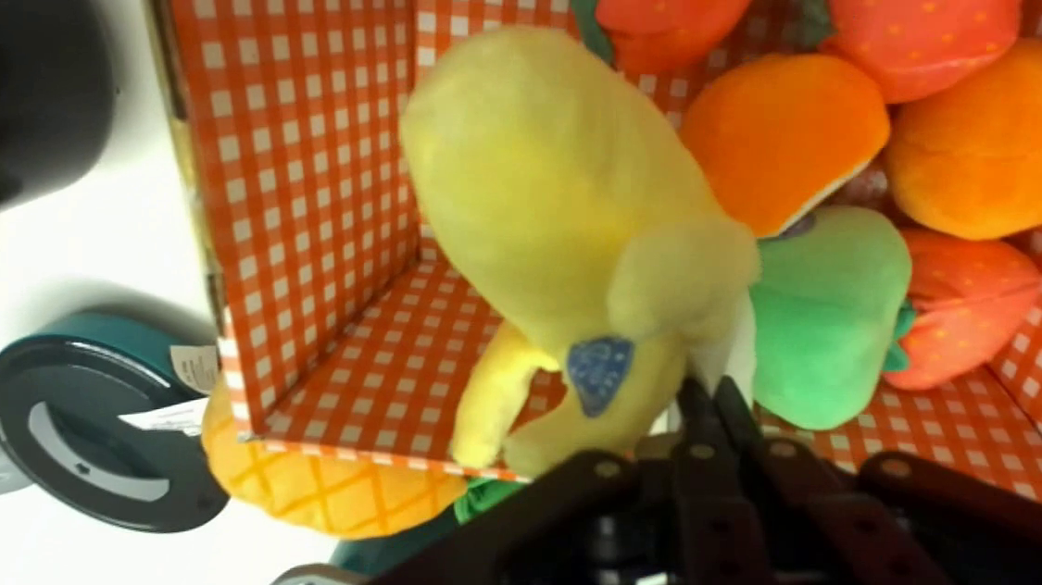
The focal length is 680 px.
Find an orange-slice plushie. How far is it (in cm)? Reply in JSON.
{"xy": [783, 132], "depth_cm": 17.9}
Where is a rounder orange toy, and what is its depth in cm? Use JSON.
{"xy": [1001, 146], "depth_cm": 18.2}
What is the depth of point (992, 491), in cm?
11.4
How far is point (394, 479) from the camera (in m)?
0.235
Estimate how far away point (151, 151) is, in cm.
25.9
